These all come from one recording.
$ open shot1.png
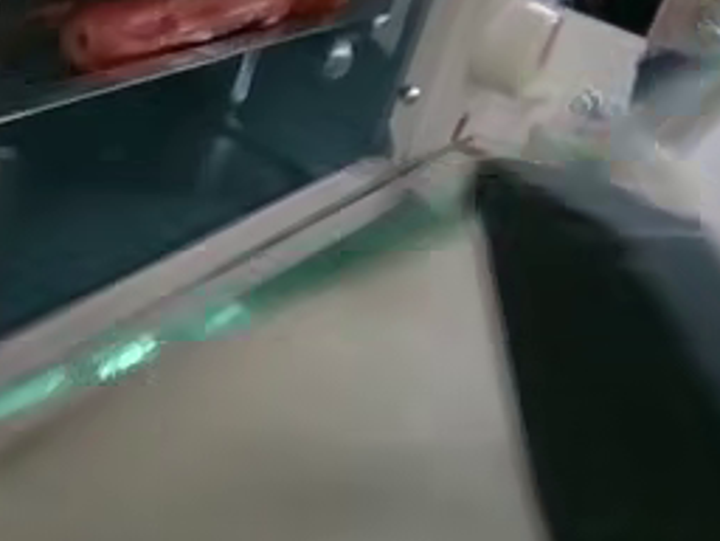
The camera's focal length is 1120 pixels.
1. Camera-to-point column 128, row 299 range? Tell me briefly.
26.4 cm or so.
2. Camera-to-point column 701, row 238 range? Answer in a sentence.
That's 8.4 cm.
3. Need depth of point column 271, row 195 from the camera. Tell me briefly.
Roughly 35.0 cm.
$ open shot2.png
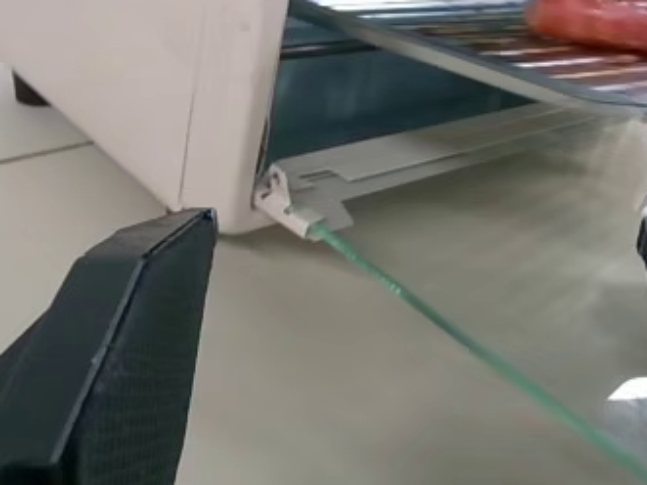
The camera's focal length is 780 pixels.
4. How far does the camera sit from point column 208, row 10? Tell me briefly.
Looks like 22.7 cm.
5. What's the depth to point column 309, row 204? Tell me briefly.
Roughly 24.2 cm.
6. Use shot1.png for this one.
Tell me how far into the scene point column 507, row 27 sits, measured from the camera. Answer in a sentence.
I'd estimate 37.7 cm.
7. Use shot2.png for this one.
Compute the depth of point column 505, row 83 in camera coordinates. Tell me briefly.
19.4 cm, roughly.
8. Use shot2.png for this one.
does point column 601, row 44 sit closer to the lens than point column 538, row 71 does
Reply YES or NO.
NO.
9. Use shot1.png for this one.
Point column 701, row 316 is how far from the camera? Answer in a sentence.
That's 7.6 cm.
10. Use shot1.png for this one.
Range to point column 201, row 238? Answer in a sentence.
It's roughly 30.4 cm from the lens.
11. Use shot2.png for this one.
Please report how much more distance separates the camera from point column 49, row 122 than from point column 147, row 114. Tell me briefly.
Just about 6.5 cm.
